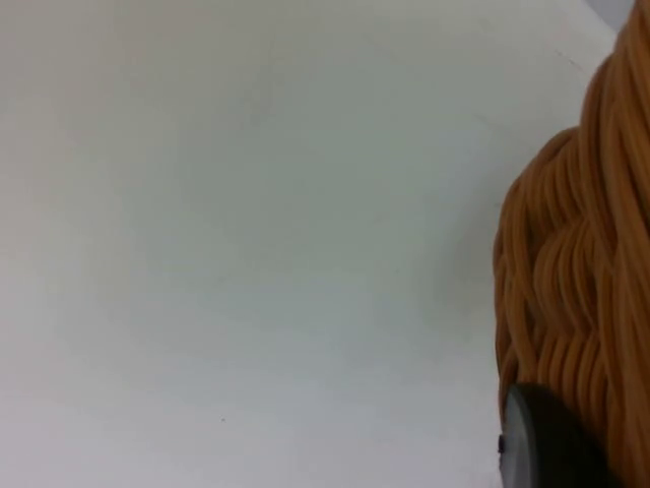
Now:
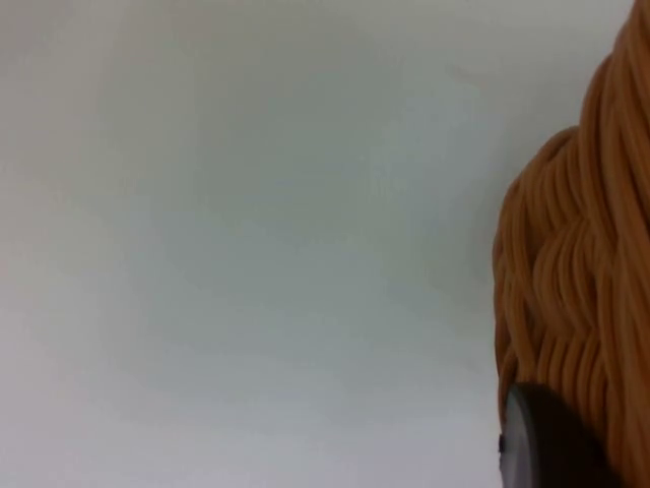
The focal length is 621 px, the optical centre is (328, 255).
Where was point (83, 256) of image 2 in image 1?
[174, 342]
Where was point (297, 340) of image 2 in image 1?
[345, 443]
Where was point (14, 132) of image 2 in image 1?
[133, 222]
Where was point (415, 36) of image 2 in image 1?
[475, 178]
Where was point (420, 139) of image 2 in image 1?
[470, 270]
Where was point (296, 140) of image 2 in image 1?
[366, 258]
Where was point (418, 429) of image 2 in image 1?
out of view
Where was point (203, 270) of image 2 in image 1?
[273, 367]
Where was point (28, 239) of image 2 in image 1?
[130, 320]
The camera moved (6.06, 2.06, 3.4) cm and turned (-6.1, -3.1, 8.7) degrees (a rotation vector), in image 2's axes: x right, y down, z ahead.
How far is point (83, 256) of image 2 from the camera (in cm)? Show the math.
In image 1: (174, 342)
Lens distortion: small
With the camera's turn undone = (174, 342) rotated by (6.1, 3.1, -8.7) degrees = (220, 294)
Disparity in x = 220 − 83 = 137 px
Pixels from centre = 220 − 328 = -108 px
Depth = (focal length × move right − pixels from centre × move ahead) ÷ disparity = (621 × 6.06 − (-108) × 3.4) ÷ 137 = (3763.26 − (-367.2)) ÷ 137 = 4130.46 ÷ 137 = 30.1 cm
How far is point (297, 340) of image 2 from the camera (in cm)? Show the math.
In image 1: (345, 443)
Lens distortion: small
With the camera's turn undone = (345, 443) rotated by (6.1, 3.1, -8.7) degrees = (400, 367)
Disparity in x = 400 − 297 = 103 px
Pixels from centre = 400 − 328 = 72 px
Depth = (focal length × move right − pixels from centre × move ahead) ÷ disparity = (621 × 6.06 − 72 × 3.4) ÷ 103 = (3763.26 − 244.8) ÷ 103 = 3518.46 ÷ 103 = 34.2 cm
